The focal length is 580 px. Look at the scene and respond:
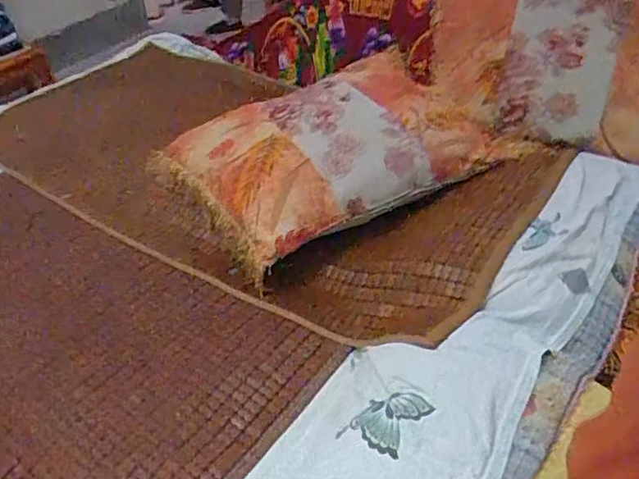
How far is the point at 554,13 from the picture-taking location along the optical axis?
4.047ft

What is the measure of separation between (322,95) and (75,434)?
81.9 cm

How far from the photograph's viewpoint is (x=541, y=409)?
765mm

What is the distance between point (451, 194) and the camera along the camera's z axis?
117.0cm

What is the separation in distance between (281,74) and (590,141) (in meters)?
0.971

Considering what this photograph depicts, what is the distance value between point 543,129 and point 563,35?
0.207 metres

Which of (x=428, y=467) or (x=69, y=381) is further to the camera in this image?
(x=69, y=381)

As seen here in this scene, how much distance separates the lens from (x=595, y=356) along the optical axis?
854mm

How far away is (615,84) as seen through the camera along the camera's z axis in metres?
1.160

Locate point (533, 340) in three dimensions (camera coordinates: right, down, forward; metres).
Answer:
(0.323, 0.153, 0.872)

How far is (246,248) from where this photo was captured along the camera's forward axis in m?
1.107

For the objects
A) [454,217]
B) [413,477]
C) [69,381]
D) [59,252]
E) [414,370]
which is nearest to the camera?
[413,477]

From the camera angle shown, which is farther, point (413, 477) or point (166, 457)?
point (166, 457)

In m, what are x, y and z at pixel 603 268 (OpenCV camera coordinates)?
(0.468, 0.048, 0.953)

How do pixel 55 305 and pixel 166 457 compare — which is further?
pixel 55 305

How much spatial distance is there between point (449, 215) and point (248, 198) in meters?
0.394

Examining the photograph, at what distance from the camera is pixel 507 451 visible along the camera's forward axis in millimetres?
721

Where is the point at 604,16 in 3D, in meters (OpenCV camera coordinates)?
(0.595, -0.464, 1.204)

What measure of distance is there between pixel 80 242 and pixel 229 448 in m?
0.615

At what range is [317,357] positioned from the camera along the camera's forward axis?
1.007m

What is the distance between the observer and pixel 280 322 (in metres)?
1.071

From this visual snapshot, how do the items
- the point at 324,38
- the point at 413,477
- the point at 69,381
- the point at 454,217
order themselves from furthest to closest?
1. the point at 324,38
2. the point at 454,217
3. the point at 69,381
4. the point at 413,477

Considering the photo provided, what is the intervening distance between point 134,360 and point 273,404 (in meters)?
0.274
